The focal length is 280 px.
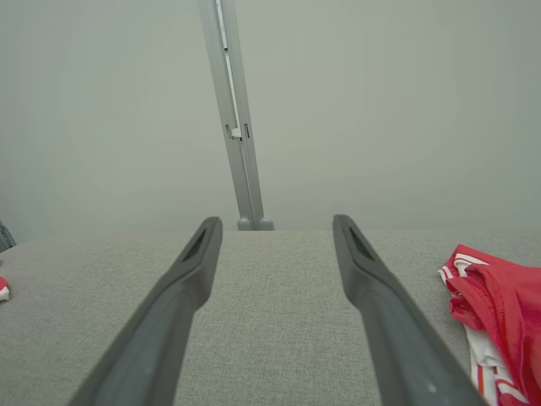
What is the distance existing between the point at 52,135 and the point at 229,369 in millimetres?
934

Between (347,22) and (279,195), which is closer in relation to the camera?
(347,22)

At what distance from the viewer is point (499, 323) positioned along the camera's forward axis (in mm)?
220

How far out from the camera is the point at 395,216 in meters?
0.72

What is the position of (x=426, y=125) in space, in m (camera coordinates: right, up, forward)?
(0.347, 0.173, 0.615)

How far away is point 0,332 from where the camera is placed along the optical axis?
31.5cm

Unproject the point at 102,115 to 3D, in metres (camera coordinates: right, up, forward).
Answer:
(-0.474, 0.248, 0.769)

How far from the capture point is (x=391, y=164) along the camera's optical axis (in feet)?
2.18

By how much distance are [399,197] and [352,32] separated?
392mm

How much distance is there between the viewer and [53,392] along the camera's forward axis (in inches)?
9.48

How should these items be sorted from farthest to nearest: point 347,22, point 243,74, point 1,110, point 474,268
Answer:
point 1,110
point 243,74
point 347,22
point 474,268

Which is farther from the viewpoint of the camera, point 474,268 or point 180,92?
point 180,92

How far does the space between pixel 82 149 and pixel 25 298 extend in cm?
59.8

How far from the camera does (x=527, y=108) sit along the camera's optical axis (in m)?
0.56

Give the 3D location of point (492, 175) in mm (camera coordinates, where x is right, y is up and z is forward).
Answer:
(508, 62, 627)

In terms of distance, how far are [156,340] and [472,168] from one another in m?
0.76

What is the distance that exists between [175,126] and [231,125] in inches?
6.22

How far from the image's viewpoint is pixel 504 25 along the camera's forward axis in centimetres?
51.1

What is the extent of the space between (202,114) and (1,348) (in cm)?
58.9

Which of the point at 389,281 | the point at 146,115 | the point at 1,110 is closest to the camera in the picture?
the point at 389,281

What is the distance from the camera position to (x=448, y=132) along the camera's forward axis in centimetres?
61.2

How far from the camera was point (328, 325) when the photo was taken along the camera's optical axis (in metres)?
0.27

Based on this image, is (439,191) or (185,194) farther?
(185,194)
